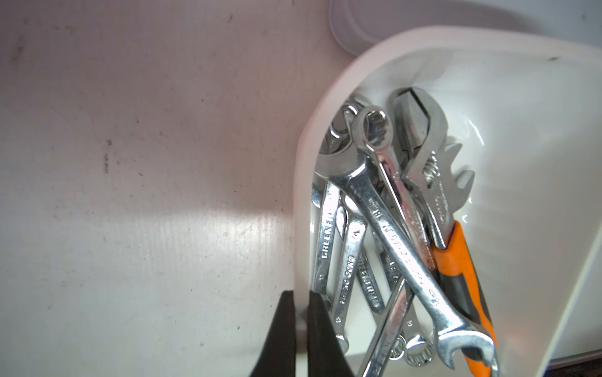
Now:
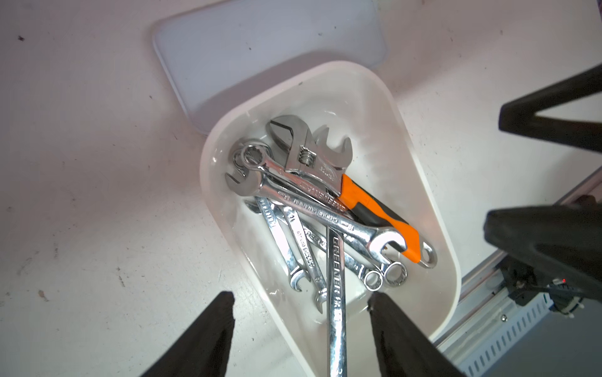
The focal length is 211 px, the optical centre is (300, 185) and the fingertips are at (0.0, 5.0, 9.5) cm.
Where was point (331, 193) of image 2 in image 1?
[428, 238]
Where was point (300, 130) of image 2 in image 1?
[439, 129]
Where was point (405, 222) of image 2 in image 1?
[491, 324]
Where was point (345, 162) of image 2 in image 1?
[457, 203]
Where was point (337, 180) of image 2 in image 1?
[447, 226]
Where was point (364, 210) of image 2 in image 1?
[462, 287]
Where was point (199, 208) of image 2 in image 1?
[266, 129]
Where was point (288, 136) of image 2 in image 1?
[423, 127]
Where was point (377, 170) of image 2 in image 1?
[482, 233]
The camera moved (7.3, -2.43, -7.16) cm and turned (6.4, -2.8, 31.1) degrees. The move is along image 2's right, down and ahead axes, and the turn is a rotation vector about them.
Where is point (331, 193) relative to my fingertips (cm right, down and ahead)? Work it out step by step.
Match in image 1: (428, 238)
Lens distortion: small
With the camera's turn undone = (428, 238) rotated by (-6.4, 2.8, -31.1) degrees = (460, 183)
Disparity in x = 460 - 331 = 129 px
Pixels from centre = 460 - 300 = 160 px
Depth = (focal length * move right - pixels from centre * move ahead) / disparity = (211 * 7.3 - 160 * (-7.16)) / 129 = (1540.3 - (-1145.6)) / 129 = 2685.9 / 129 = 20.8 cm
Right of the camera = (x - centre x) * depth / focal length = (331 - 300) * 20.8 / 211 = 3.1 cm
Down from the camera = (y - centre y) * depth / focal length = (193 - 185) * 20.8 / 211 = 0.8 cm
Offset = (right, down, depth) - fingertips = (3.1, 0.8, 20.8) - (0.0, 5.0, 9.5) = (3.1, -4.2, 11.3) cm
Would closing now pinch that exact spot? no
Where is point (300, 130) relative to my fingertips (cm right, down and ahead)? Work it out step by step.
Match in image 1: (439, 129)
Lens distortion: small
With the camera's turn undone = (439, 129) rotated by (-6.4, 2.8, -31.1) degrees = (405, 86)
Disparity in x = 405 - 300 = 105 px
Pixels from centre = 405 - 300 = 105 px
Depth = (focal length * move right - pixels from centre * move ahead) / disparity = (211 * 7.3 - 105 * (-7.16)) / 105 = (1540.3 - (-751.8)) / 105 = 2292.1 / 105 = 21.8 cm
Right of the camera ~ 0.0 cm
Down from the camera ~ -5.3 cm
Offset = (right, down, depth) - fingertips = (0.0, -5.3, 21.8) - (0.0, 5.0, 9.5) = (0.0, -10.3, 12.3) cm
Would closing now pinch that exact spot? no
